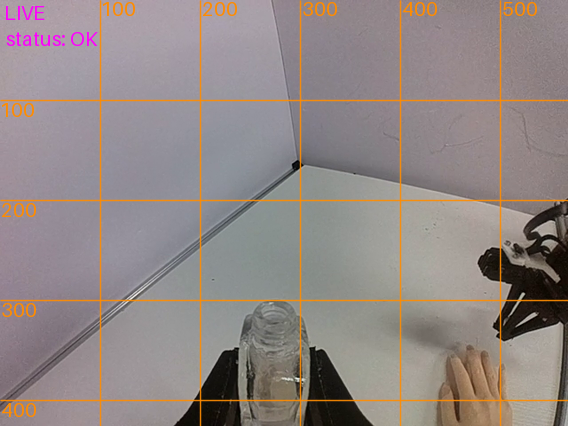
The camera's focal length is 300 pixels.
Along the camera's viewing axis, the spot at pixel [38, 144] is 37.4 cm out.
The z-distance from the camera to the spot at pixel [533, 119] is 45.8 cm.
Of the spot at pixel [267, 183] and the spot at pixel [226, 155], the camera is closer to the spot at pixel [226, 155].
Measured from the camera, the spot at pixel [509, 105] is 48.2 cm away.
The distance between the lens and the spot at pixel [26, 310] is 39.1 cm.
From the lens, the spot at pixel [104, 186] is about 48.5 cm away.
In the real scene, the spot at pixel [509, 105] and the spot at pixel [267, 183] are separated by 65.5 cm, point to point.
